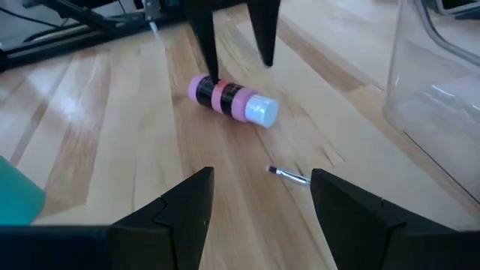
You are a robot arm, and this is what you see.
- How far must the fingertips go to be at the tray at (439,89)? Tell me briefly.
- Straight-line range from the fingertips to the tray at (439,89): 0.228m.
